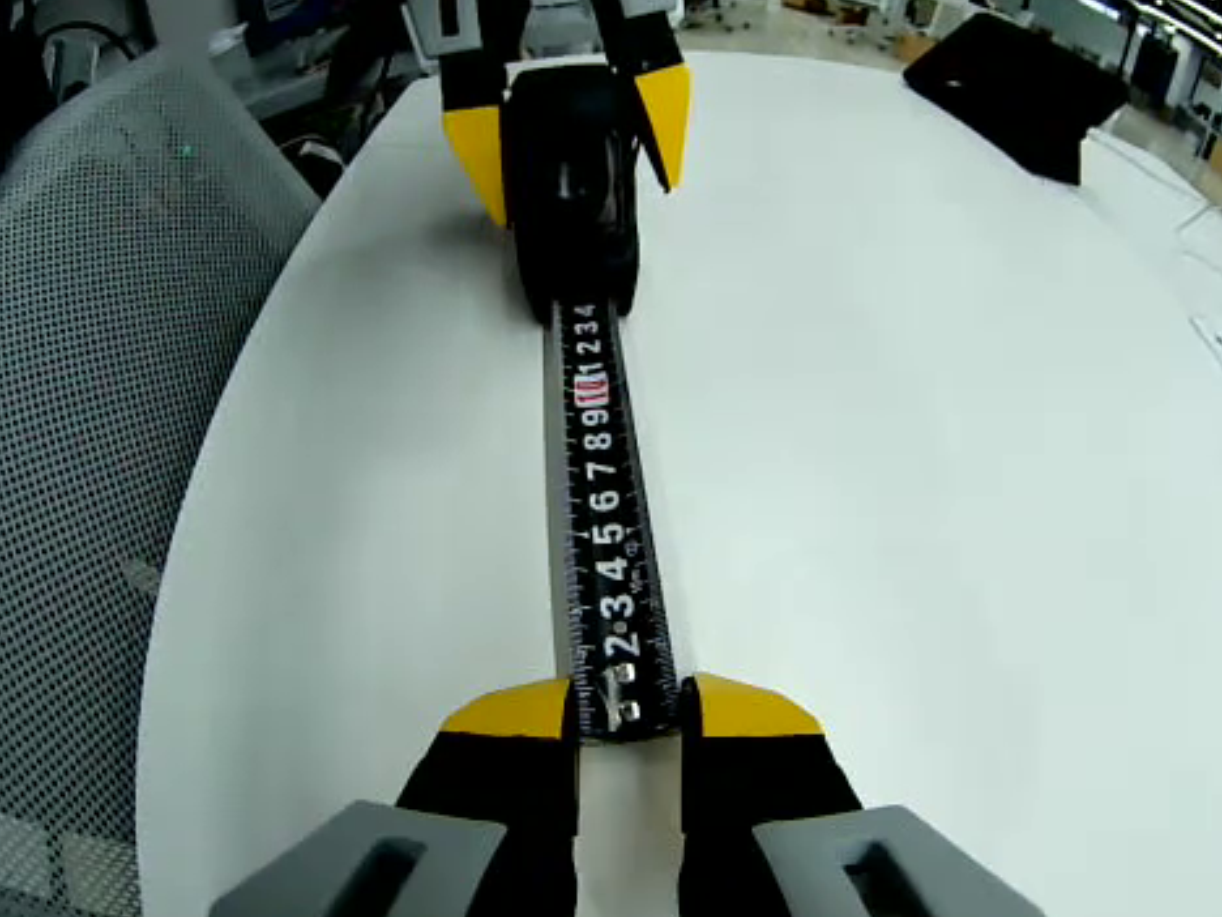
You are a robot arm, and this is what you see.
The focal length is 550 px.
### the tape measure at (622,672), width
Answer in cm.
2.3

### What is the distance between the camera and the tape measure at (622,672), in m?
0.114

